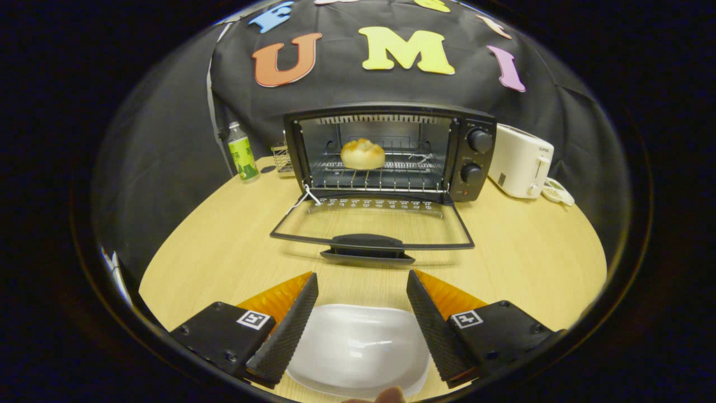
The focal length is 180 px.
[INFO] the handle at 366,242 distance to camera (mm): 195
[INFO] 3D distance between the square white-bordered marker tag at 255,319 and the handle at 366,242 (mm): 147
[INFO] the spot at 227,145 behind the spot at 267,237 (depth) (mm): 374
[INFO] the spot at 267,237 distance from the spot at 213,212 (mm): 236
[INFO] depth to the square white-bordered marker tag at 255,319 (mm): 61
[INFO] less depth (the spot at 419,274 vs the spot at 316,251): spot at 419,274
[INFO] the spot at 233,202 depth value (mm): 377
